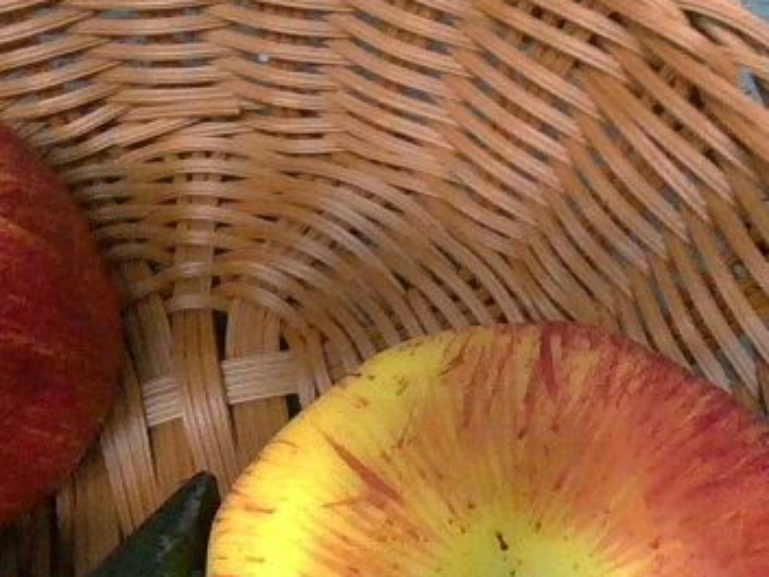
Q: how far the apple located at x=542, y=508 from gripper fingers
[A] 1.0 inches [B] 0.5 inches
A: [A]
